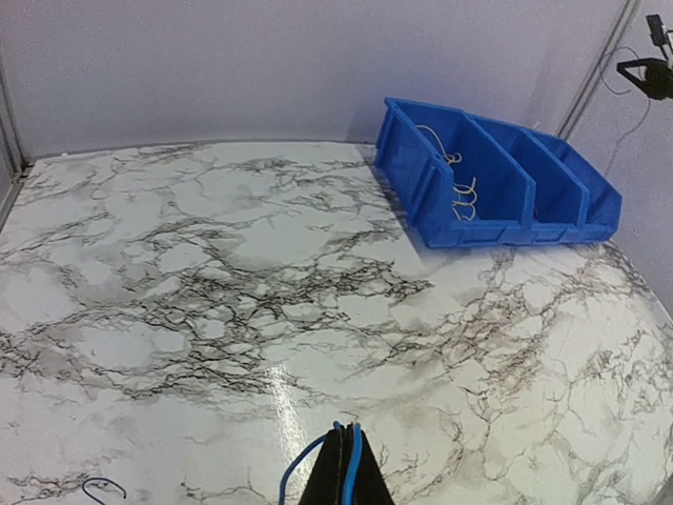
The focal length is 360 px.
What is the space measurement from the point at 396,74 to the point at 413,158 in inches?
8.39

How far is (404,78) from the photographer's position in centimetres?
56.9

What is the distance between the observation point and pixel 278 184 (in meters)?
0.483

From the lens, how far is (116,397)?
24.6cm

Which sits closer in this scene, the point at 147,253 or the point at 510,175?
the point at 147,253

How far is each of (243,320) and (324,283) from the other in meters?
0.099

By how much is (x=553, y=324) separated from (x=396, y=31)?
19.97 inches

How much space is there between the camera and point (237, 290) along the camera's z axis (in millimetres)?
351

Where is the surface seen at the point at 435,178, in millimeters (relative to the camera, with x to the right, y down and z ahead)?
(112, -98, 411)

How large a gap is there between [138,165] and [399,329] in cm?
42.5

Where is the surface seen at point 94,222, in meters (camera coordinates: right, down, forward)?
(-0.307, -0.046, 0.363)

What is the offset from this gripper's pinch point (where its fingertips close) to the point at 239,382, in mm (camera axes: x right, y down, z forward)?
(-91, 54, 195)

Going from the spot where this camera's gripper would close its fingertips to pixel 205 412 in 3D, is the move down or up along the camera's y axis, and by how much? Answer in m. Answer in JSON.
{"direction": "down", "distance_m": 0.074}

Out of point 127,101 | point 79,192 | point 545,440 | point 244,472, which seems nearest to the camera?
point 244,472

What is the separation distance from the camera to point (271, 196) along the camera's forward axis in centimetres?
46.3

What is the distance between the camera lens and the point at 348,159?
0.568 m

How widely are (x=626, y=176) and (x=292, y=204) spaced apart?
0.764 metres

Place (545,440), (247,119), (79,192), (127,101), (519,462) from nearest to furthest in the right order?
(519,462) → (545,440) → (79,192) → (127,101) → (247,119)

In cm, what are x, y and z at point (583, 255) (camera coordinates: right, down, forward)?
(44.8, -0.8, 55.9)

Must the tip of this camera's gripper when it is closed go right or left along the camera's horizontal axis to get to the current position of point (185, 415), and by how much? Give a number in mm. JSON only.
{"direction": "left", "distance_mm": 131}

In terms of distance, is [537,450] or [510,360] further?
[510,360]

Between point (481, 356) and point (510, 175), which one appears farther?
point (510, 175)

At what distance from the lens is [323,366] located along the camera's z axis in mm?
317

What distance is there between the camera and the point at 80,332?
272 millimetres

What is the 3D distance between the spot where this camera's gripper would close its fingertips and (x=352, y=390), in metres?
0.224

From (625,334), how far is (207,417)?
23.52 inches

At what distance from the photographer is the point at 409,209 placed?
481mm
